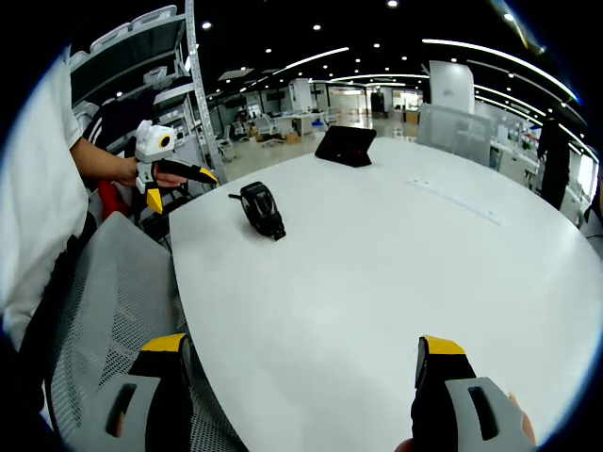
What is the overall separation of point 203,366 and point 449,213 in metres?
0.495

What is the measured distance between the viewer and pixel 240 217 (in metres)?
0.417

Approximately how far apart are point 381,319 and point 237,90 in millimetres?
6292

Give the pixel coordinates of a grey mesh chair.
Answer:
(103, 312)

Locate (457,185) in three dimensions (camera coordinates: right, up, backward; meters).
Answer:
(0.427, 0.148, -0.426)

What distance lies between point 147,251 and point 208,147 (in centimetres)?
86.6

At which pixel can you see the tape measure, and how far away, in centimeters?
(261,207), 32.7 centimeters

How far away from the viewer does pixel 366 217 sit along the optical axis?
35.8 cm

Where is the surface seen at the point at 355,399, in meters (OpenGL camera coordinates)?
(0.047, -0.151, -0.138)

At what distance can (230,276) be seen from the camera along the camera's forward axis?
28.5cm

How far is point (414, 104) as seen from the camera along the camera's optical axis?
12.618 feet

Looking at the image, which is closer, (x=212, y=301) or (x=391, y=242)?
(x=212, y=301)

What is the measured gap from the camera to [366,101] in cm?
455.0

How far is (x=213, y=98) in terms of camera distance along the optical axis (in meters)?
4.128

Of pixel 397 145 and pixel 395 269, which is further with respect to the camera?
pixel 397 145

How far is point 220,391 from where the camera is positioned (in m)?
0.150

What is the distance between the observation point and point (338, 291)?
242 mm

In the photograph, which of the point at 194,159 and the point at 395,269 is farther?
the point at 194,159

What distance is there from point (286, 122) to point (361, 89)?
260.8 cm
